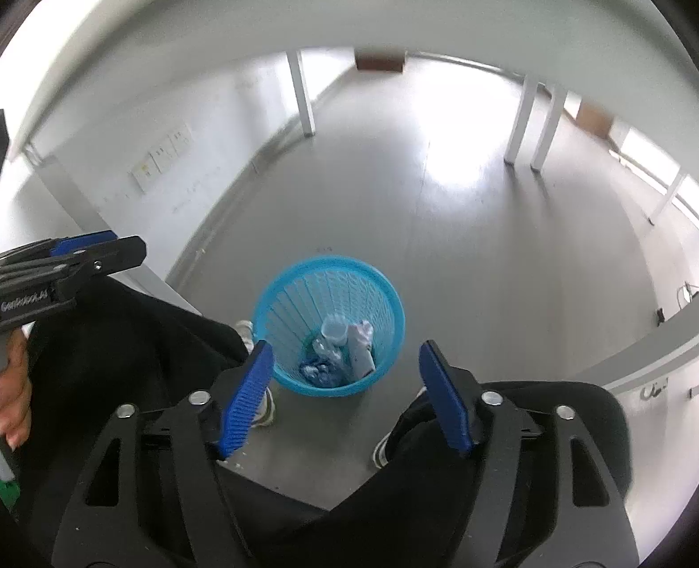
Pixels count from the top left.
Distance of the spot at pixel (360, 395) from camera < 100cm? yes
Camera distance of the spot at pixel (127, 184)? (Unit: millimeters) 505mm
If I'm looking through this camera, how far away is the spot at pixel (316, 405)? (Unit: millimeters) 600mm
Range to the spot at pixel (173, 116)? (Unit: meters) 0.563m
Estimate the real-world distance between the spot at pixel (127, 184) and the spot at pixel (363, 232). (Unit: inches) 28.5in
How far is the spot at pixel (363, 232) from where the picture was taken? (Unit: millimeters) 855mm
